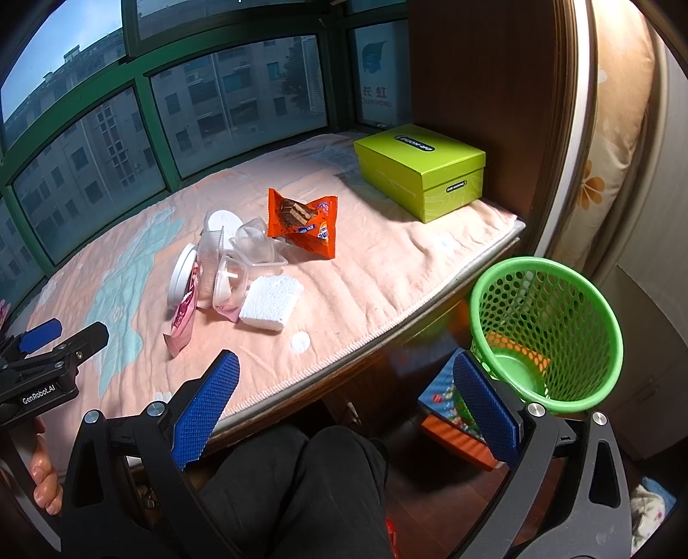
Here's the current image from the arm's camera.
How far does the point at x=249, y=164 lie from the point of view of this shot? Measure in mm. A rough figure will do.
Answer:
The camera depth at the point at x=249, y=164 is 699 mm.
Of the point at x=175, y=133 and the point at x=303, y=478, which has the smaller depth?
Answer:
Weighing the point at x=175, y=133 against the point at x=303, y=478 for camera distance, the nearer is the point at x=303, y=478.
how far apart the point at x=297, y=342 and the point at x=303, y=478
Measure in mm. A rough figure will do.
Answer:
The distance separating the point at x=297, y=342 and the point at x=303, y=478 is roughly 182 mm.
